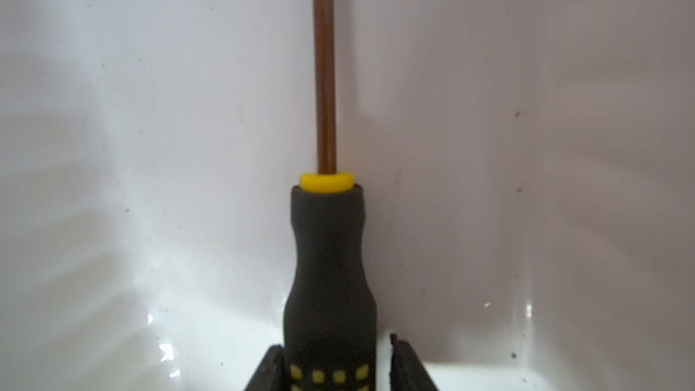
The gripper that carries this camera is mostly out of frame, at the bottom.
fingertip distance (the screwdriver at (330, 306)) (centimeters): 2.9
